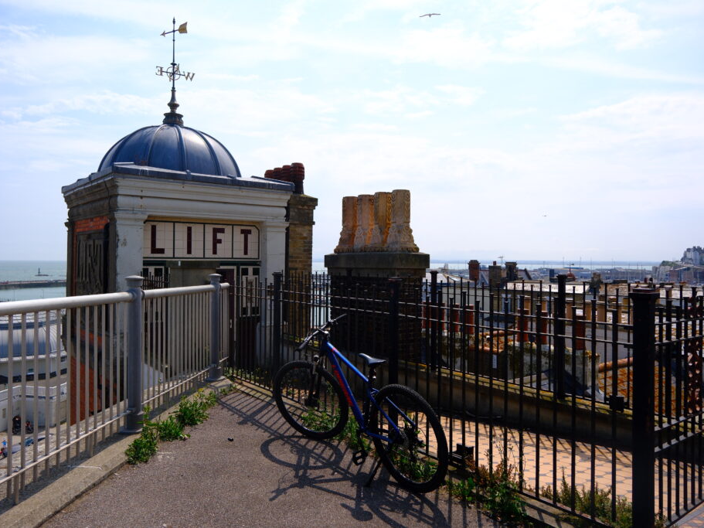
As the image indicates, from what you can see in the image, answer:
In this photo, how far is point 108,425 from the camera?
4836 mm

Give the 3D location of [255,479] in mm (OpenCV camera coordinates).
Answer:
(-856, 1907, 4464)

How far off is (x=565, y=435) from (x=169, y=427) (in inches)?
207

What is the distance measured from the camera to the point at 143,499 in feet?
13.2

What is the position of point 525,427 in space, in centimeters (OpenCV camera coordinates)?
(253, 240, 749)

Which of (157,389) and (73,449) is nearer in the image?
(73,449)

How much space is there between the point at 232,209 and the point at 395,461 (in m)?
8.39

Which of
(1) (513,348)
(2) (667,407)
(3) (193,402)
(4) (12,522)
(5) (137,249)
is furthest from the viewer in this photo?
(5) (137,249)

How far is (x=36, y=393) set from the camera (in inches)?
144

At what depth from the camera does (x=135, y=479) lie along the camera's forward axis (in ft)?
14.2

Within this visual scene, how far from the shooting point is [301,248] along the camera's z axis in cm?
1321

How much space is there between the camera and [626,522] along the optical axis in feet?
12.4

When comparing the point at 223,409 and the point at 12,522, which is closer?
the point at 12,522

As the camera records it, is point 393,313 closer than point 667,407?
No

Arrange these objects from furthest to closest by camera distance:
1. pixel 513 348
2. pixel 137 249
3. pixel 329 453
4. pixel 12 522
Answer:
1. pixel 137 249
2. pixel 513 348
3. pixel 329 453
4. pixel 12 522

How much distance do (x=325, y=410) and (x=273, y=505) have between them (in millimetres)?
1841

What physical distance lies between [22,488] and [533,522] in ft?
12.4

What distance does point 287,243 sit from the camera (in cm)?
1292

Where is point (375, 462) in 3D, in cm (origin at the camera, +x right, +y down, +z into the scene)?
(23, 190, 487)

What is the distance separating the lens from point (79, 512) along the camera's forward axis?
3.74m

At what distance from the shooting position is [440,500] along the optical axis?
13.8 feet

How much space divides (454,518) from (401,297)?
172 inches

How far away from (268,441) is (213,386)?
2032mm
